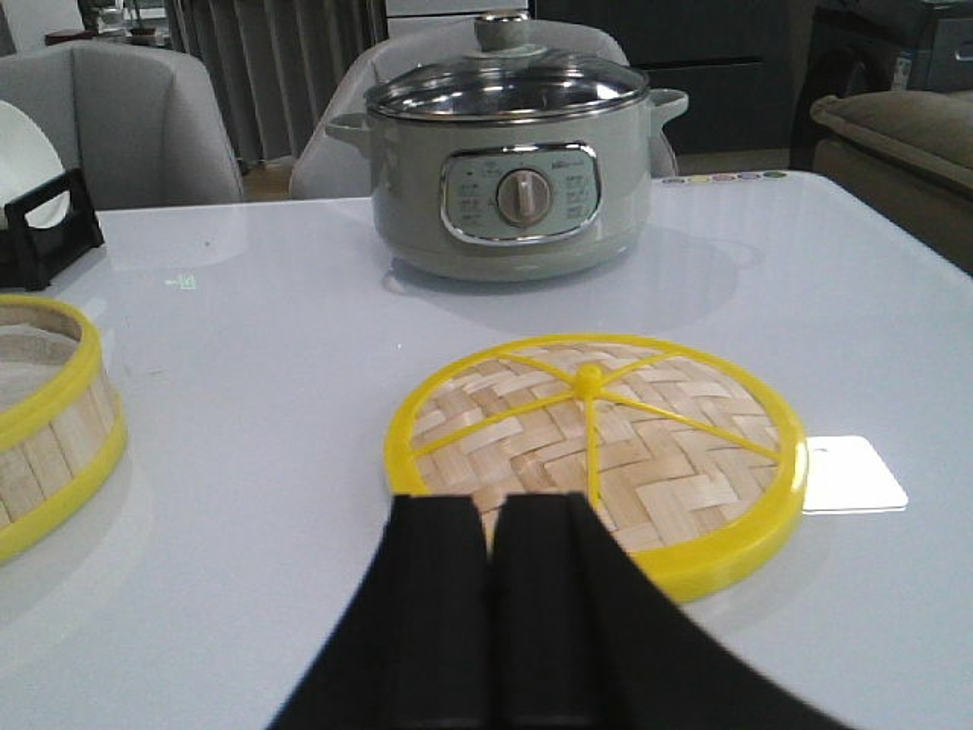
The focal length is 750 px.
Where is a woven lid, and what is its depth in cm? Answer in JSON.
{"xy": [687, 455], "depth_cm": 36.1}
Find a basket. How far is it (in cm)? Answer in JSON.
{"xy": [63, 422], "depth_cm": 38.8}
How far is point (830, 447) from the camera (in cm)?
41.1
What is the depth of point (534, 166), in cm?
54.4
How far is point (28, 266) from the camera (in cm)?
66.5
